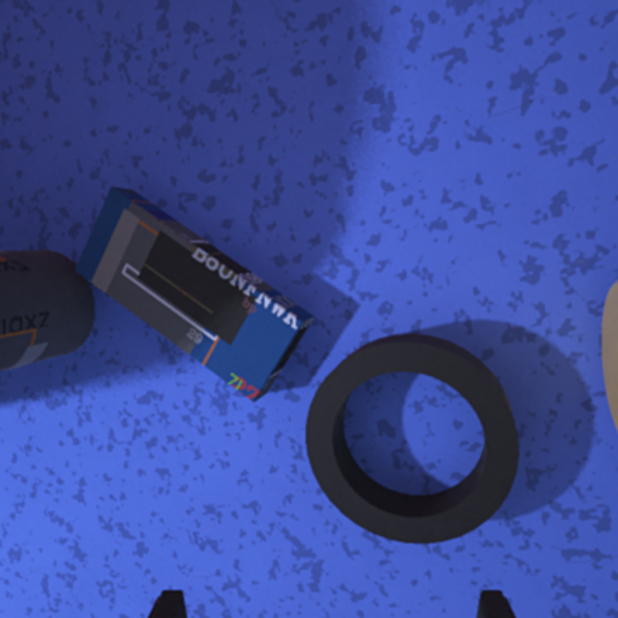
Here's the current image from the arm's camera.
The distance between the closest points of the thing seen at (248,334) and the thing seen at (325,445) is 0.025 m.
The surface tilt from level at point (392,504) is 90°.
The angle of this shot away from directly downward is 19°.
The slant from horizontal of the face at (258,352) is 0°.
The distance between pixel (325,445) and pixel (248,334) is 0.071 m.
